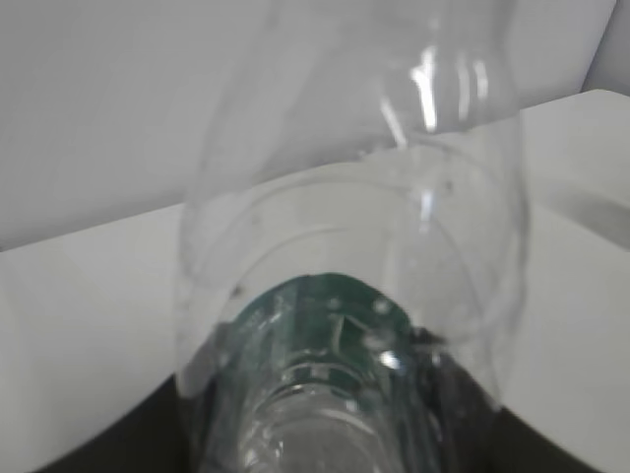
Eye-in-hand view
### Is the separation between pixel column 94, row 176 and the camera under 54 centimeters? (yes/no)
yes

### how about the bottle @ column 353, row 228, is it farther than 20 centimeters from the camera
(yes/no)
yes

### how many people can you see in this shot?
There are no people in view.

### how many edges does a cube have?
A cube has 12 edges.

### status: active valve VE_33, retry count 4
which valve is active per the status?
VE_33

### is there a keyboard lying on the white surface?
No, there's no keyboard on it.

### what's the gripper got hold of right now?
a clear, bottle-like object

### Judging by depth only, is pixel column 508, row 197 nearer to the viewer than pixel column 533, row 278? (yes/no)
no

